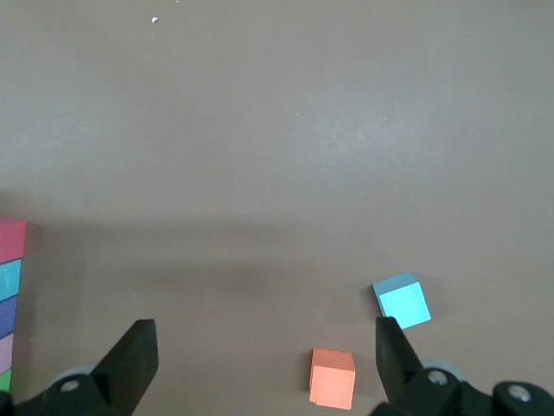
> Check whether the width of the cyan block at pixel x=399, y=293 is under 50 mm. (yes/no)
no
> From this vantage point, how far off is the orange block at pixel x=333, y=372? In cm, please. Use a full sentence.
The camera is separated from the orange block at pixel x=333, y=372 by 54.7 cm.
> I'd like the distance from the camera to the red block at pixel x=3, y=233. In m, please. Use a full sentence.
The range from the camera to the red block at pixel x=3, y=233 is 0.562 m.
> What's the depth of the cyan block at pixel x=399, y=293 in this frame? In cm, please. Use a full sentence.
Seen from the camera, the cyan block at pixel x=399, y=293 lies at a depth of 53.5 cm.
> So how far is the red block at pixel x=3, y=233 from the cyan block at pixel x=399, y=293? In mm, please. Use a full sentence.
Going straight from the red block at pixel x=3, y=233 to the cyan block at pixel x=399, y=293 covers 603 mm.
